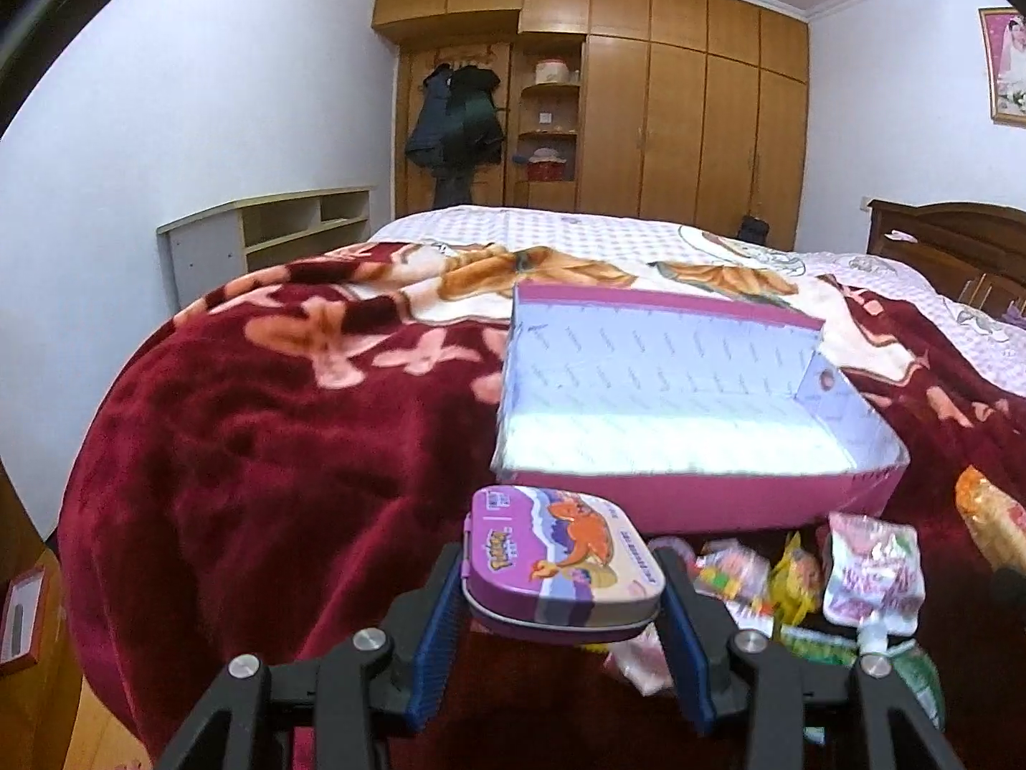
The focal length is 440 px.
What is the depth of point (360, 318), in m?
0.422
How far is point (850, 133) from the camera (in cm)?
172.4
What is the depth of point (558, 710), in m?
0.161
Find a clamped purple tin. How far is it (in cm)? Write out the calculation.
Position in the image: (563, 562)
Edges: (462, 555), (665, 581)
Size in the image = sqrt((665 - 462)^2 + (581 - 555)^2) = 205 px
True size: about 4.8 cm
Distance = focal length * true size / size in the image = 440 * 4.8 / 205 = 10.3 cm
